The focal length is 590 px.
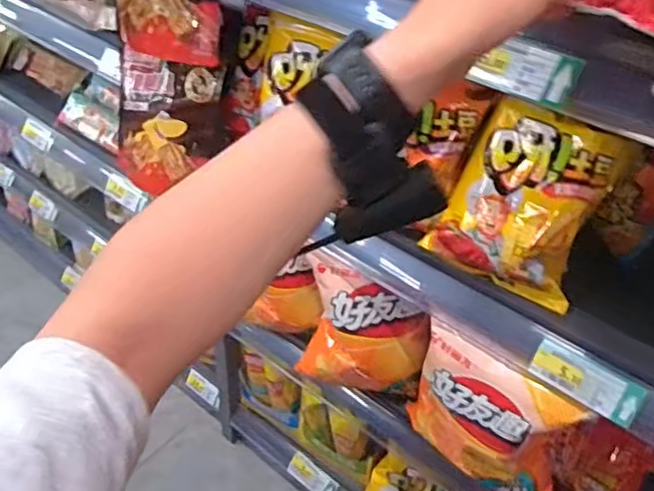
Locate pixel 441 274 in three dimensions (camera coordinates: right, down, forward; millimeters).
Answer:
(121, 30, 628)

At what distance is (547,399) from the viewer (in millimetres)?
559

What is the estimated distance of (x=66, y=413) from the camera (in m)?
0.26

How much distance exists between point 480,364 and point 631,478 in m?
0.25

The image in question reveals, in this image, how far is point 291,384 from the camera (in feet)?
3.29

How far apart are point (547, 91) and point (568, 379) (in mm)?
269

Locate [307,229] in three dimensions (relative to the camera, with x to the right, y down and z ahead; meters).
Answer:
(-0.011, -0.009, 0.338)

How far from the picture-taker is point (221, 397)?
114.6 centimetres

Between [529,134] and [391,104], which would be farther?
[529,134]

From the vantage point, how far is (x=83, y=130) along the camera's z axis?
1.02m

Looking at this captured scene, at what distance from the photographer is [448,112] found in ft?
1.80

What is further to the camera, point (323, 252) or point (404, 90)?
point (323, 252)

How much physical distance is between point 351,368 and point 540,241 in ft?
1.02

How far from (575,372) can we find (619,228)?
0.17m

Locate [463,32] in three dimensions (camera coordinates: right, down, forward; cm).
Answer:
(7.2, -11.3, 31.5)

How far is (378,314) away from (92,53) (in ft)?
1.85

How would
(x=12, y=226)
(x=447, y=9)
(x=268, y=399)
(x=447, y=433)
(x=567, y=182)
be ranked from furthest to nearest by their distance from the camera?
(x=12, y=226)
(x=268, y=399)
(x=447, y=433)
(x=567, y=182)
(x=447, y=9)

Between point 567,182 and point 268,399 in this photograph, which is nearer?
point 567,182

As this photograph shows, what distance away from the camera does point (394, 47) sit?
31.7cm

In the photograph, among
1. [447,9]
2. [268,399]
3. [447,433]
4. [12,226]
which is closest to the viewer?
[447,9]

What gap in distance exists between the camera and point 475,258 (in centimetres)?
56.9

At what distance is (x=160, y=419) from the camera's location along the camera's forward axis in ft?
3.89

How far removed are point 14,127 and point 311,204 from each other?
117.2 centimetres
